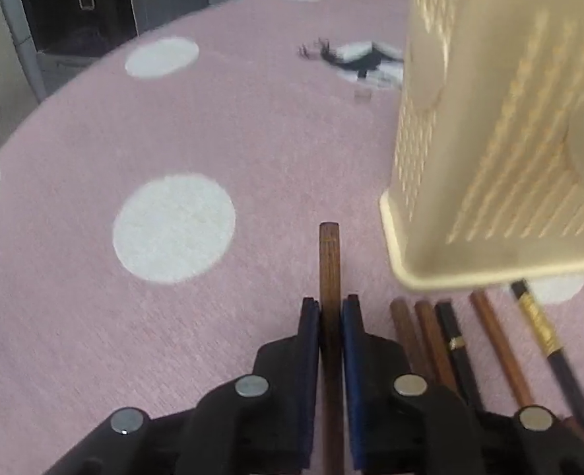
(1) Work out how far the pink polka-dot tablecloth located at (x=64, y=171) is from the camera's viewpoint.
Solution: The camera is 23.6 centimeters from the pink polka-dot tablecloth located at (x=64, y=171).
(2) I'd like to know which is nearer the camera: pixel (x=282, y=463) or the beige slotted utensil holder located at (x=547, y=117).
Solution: Pixel (x=282, y=463) is closer to the camera.
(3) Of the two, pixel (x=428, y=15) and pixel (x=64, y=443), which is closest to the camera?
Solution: Pixel (x=428, y=15).
